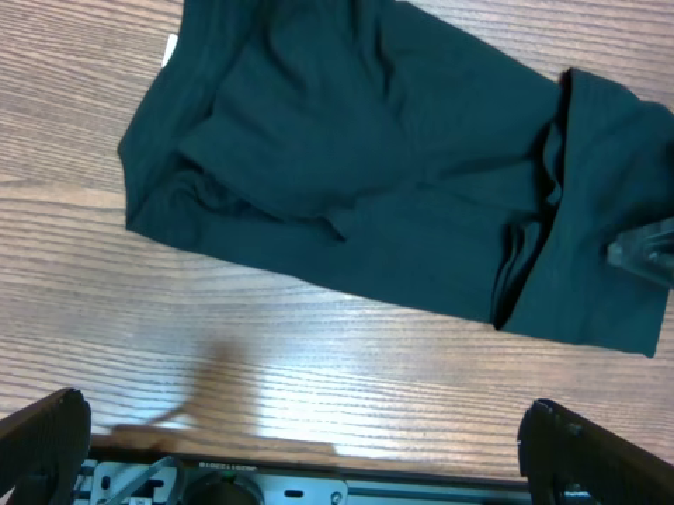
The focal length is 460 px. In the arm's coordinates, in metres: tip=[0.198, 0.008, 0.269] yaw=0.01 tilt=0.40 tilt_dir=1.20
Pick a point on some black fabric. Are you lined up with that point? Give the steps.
Black fabric: at (354, 153)
Going straight down, the gripper lands at: (253, 264)
Gap right in the picture ≈ 0.081 m
Gap up in the picture ≈ 0.091 m
Picture right, in the arm's axes = (cos(yaw), sin(yaw)) = (cos(0.01), sin(0.01)) = (1.000, 0.010)
Picture up, in the arm's axes = (-sin(yaw), cos(yaw)) = (-0.010, 1.000)
Move = gap right * picture right + gap up * picture up = 0.081 * (1.000, 0.010) + 0.091 * (-0.010, 1.000) = (0.080, 0.092) m
Goal = tip + move = (0.198, 0.008) + (0.080, 0.092) = (0.278, 0.100) m
Distance to move = sqrt(0.080^2 + 0.092^2) = 0.122 m
Lined up (within 0.02 m)? 0.122 >= 0.02, so no
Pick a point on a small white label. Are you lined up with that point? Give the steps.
Small white label: at (173, 37)
Going straight down, the gripper lands at: (253, 264)
Gap right in the picture ≈ -0.062 m
Gap up in the picture ≈ 0.175 m
Picture right, in the arm's axes = (cos(yaw), sin(yaw)) = (cos(0.01), sin(0.01)) = (1.000, 0.010)
Picture up, in the arm's axes = (-sin(yaw), cos(yaw)) = (-0.010, 1.000)
Move = gap right * picture right + gap up * picture up = -0.062 * (1.000, 0.010) + 0.175 * (-0.010, 1.000) = (-0.064, 0.174) m
Goal = tip + move = (0.198, 0.008) + (-0.064, 0.174) = (0.134, 0.182) m
Distance to move = sqrt((-0.064)^2 + 0.174^2) = 0.185 m
Lined up (within 0.02 m)? 0.185 >= 0.02, so no
